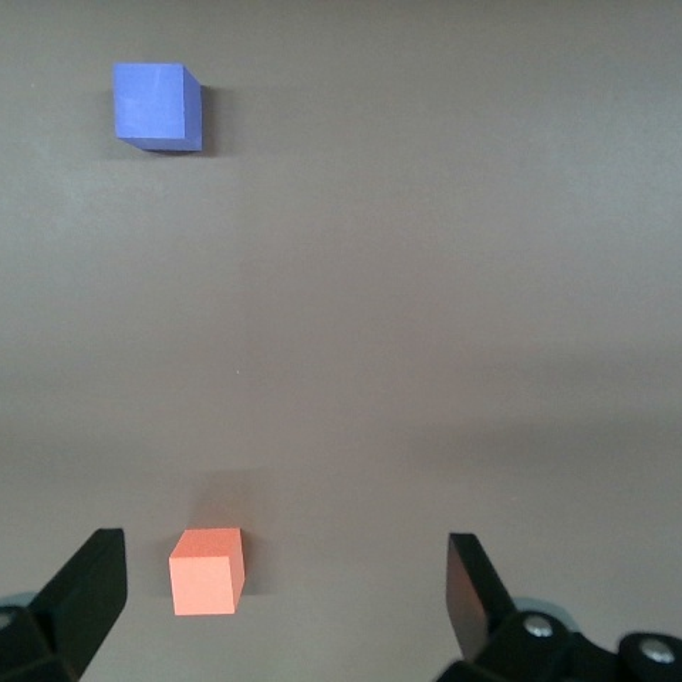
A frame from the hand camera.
**Ranking the objects by how close they appear to the image's bottom edge, closest first, does the orange block at <209, 570> rank above the purple block at <158, 105>?**
yes

**Reading the picture as a north-up map, is the orange block at <209, 570> further south than the purple block at <158, 105>?**
yes

